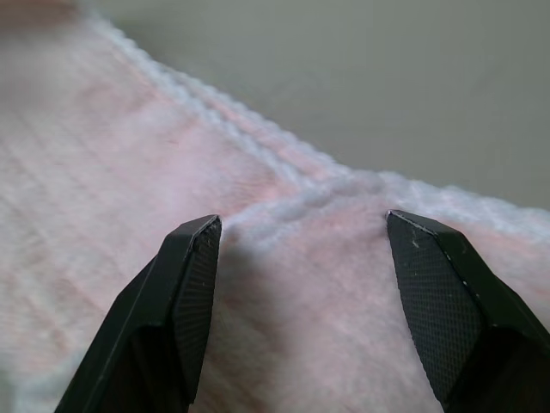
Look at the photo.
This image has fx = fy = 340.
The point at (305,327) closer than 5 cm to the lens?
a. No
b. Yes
a.

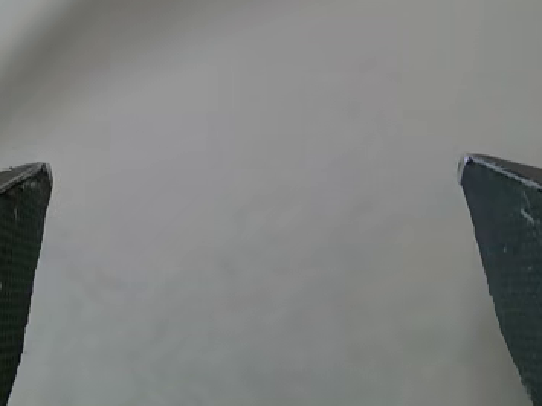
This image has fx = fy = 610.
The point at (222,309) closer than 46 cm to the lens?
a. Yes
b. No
a.

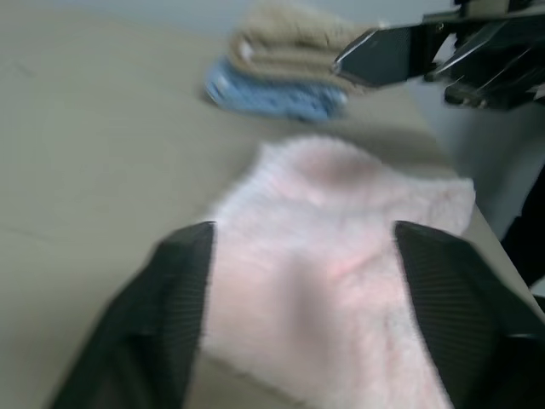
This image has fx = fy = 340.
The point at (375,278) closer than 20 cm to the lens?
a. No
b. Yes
b.

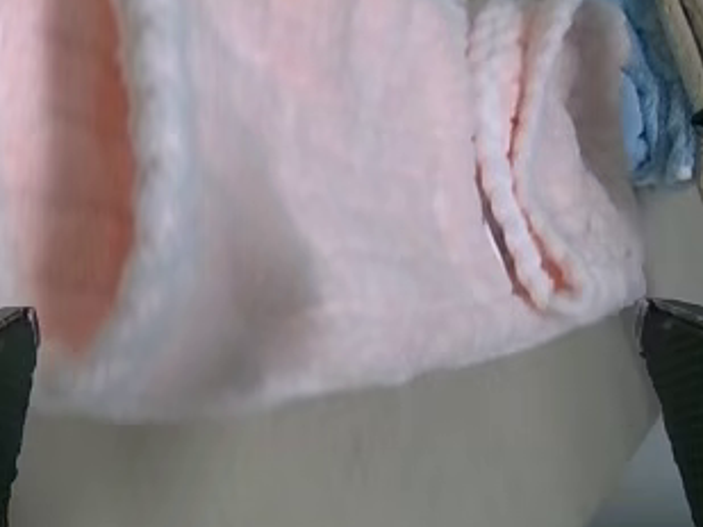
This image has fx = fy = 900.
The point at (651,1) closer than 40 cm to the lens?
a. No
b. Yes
a.

